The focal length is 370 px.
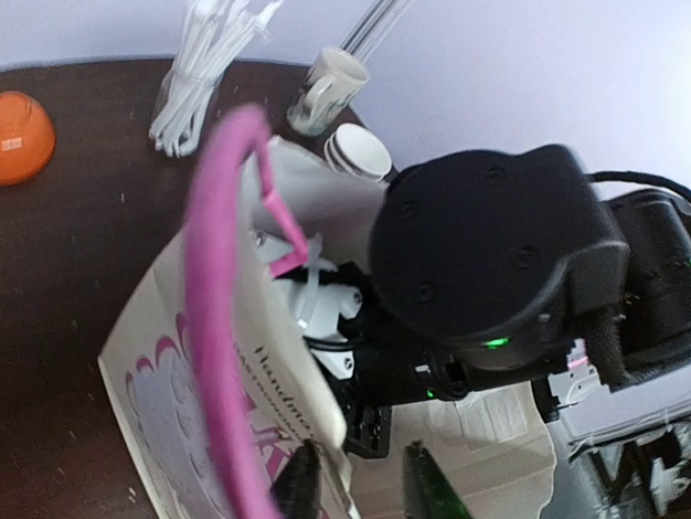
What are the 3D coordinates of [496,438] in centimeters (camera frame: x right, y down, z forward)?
(8.8, 10.5, 18.8)

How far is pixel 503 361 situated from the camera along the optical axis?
0.325 ft

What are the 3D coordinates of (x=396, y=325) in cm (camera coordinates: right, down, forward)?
(2.4, 3.1, 17.1)

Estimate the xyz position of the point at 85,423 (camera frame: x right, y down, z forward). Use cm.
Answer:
(-22.9, 14.0, 24.8)

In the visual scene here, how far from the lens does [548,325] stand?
93 mm

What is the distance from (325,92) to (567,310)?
517 millimetres

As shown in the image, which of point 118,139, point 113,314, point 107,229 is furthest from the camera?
point 118,139

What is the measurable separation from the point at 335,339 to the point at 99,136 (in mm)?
426

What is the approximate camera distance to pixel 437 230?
99mm

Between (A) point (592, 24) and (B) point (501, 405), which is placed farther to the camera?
(A) point (592, 24)

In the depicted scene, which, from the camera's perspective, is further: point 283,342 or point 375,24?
point 375,24

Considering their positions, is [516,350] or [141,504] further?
[141,504]

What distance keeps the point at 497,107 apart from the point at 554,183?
628 mm

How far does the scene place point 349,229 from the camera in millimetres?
191

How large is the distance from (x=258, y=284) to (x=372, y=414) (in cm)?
11.5

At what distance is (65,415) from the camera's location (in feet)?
0.790

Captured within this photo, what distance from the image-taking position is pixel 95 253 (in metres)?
0.328

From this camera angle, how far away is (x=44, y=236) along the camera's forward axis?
0.300 meters

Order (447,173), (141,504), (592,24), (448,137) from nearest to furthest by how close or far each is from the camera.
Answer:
(447,173)
(141,504)
(592,24)
(448,137)

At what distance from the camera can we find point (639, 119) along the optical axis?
1.447ft

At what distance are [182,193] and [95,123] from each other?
0.549 feet

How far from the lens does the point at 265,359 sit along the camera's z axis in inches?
4.32

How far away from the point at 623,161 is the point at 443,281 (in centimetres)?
60.5
